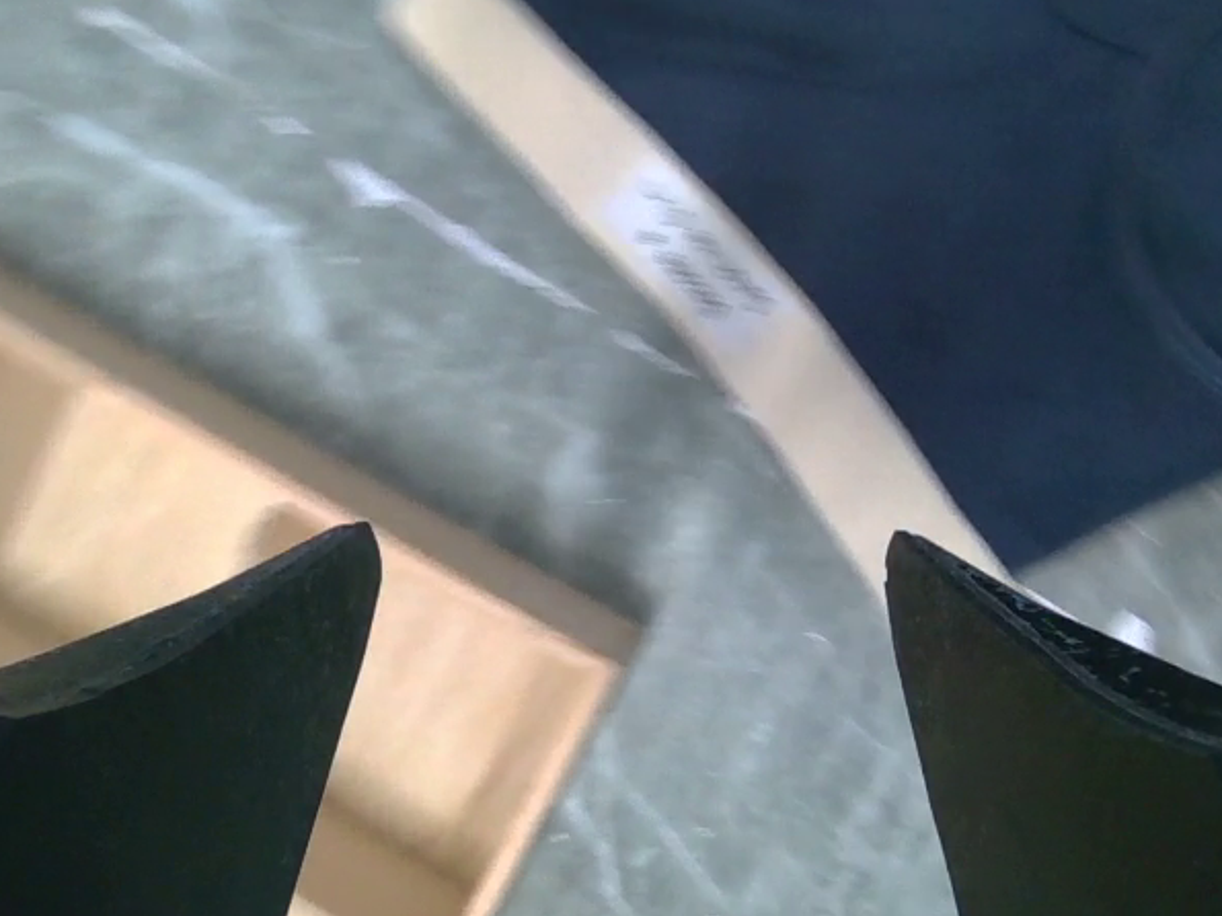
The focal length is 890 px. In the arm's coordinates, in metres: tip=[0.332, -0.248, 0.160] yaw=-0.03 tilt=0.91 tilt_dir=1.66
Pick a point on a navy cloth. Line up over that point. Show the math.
Navy cloth: at (1062, 155)
Where the gripper would land: (712, 509)
Gap right in the image ≈ 0.107 m
Gap up in the image ≈ 0.108 m
Image right, in the arm's axes = (cos(yaw), sin(yaw)) = (cos(-0.03), sin(-0.03)) = (1.000, -0.030)
Image up, in the arm's axes = (-sin(yaw), cos(yaw)) = (0.030, 1.000)
Move = gap right × image right + gap up × image up = 0.107 × (1.000, -0.030) + 0.108 × (0.030, 1.000) = (0.110, 0.105) m
New position = tip + move = (0.332, -0.248) + (0.110, 0.105) = (0.442, -0.143) m
Distance to move = √(0.110² + 0.105²) = 0.152 m
Lined up before the move (within 0.02 m)? 0.152 ≥ 0.02, so no
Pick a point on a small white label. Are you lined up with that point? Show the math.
Small white label: at (701, 261)
Where the gripper would land: (712, 509)
Gap right in the image ≈ -0.003 m
Gap up in the image ≈ 0.080 m
Image right, in the arm's axes = (cos(yaw), sin(yaw)) = (cos(-0.03), sin(-0.03)) = (1.000, -0.030)
Image up, in the arm's axes = (-sin(yaw), cos(yaw)) = (0.030, 1.000)
Move = gap right × image right + gap up × image up = -0.003 × (1.000, -0.030) + 0.080 × (0.030, 1.000) = (-0.001, 0.080) m
New position = tip + move = (0.332, -0.248) + (-0.001, 0.080) = (0.331, -0.168) m
Distance to move = √((-0.001)² + 0.080²) = 0.080 m
Lined up (within 0.02 m)? 0.080 ≥ 0.02, so no
